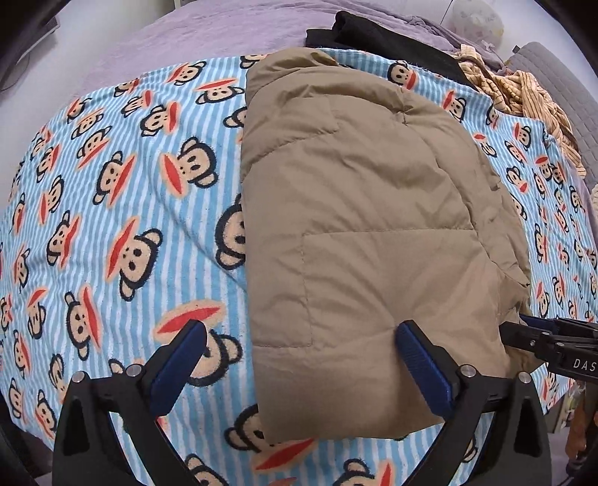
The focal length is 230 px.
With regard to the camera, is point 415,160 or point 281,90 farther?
point 281,90

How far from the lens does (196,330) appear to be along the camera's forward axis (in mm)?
100

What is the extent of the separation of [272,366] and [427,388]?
0.080m

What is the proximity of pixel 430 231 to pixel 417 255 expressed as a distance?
0.063ft

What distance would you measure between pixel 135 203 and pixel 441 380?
0.982 feet

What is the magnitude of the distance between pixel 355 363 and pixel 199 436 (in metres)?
0.174

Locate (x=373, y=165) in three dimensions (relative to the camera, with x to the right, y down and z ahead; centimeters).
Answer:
(4.4, -5.5, 12.7)

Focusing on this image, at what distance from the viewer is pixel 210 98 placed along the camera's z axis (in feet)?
0.871

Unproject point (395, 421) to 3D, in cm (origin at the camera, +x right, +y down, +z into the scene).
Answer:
(5.1, 8.9, 9.4)

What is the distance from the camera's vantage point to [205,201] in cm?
21.5

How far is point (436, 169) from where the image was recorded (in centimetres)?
13.1

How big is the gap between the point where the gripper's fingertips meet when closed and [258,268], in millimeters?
37

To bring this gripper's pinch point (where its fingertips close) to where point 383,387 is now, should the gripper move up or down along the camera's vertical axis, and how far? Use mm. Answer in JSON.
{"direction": "down", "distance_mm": 32}

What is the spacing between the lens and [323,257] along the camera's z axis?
0.118 meters

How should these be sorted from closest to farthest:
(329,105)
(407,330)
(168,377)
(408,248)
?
(168,377) < (407,330) < (408,248) < (329,105)

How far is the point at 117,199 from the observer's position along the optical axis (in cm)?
20.8

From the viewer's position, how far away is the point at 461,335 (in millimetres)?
104

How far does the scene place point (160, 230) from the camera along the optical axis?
207 millimetres

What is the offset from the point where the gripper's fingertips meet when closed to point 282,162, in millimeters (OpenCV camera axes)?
(-12, -94, 8)

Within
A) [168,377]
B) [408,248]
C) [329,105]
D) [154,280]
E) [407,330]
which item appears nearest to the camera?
[168,377]

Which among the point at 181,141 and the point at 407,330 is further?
the point at 181,141

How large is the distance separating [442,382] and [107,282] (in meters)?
0.286

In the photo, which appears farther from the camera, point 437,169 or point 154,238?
point 154,238

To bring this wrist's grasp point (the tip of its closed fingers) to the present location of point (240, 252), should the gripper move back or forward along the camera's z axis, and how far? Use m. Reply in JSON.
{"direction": "forward", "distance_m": 0.076}

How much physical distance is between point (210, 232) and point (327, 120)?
142mm

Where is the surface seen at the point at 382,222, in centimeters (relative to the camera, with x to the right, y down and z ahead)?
(4.5, -1.8, 12.1)

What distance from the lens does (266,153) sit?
0.495 ft
